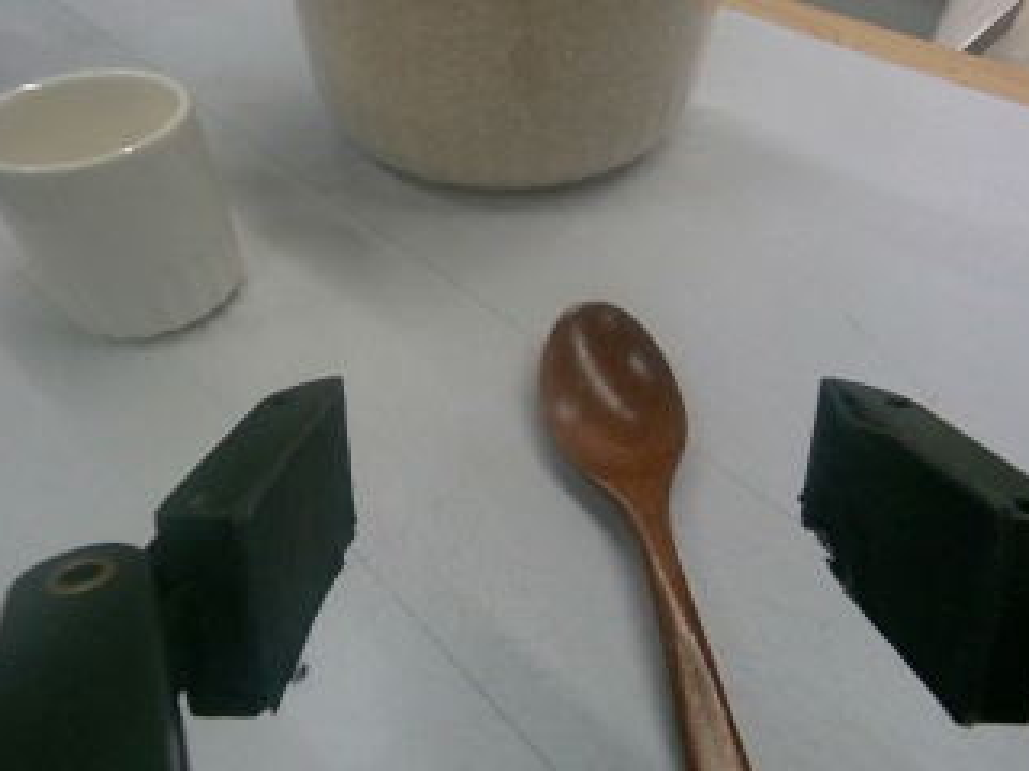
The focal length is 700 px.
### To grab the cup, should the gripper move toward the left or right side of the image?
left

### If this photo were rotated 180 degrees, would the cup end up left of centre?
no

